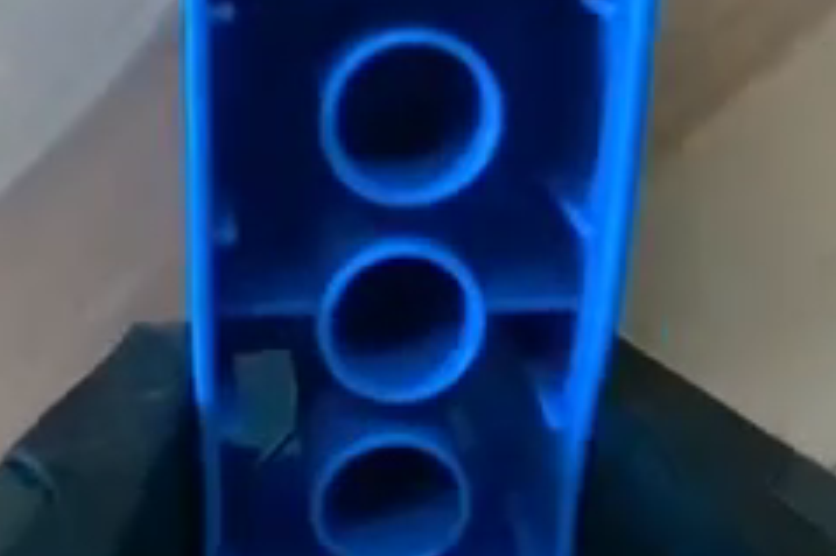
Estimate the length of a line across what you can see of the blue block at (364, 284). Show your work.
Physical size ≈ 2.8 cm
Opposite edges: (190, 284), (620, 284)
Size in the image = 620 − 190 = 430 px
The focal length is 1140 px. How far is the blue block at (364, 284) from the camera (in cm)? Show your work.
Distance from the camera = focal length × physical size / size in the image = 1140 × 2.8 / 430 = 7.4 cm
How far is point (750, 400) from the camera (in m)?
0.101
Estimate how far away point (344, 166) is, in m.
0.072
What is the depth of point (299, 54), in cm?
7.8
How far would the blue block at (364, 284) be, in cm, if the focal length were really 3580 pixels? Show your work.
Distance from the camera = focal length × physical size / size in the image = 3580 × 2.8 / 430 = 23.3 cm
